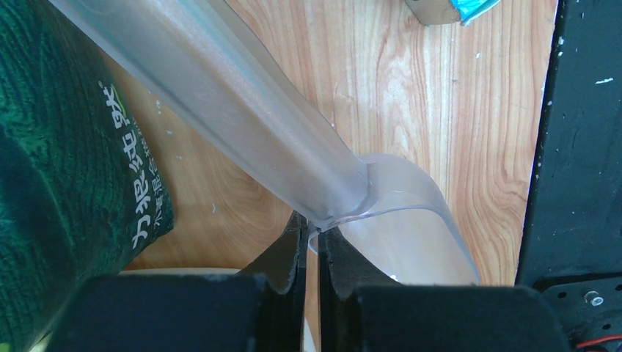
1. right or left: where does the translucent scoop near x=182, y=43 have to go to get to the green bag near x=87, y=149?
left
2. Tell me whether the green bag near x=87, y=149 needs to go down or up in the image to reach the translucent scoop near x=182, y=43.
up
3. Quick one: is the green bag near x=87, y=149 closer to the lens than the translucent scoop near x=182, y=43, or farther?
farther
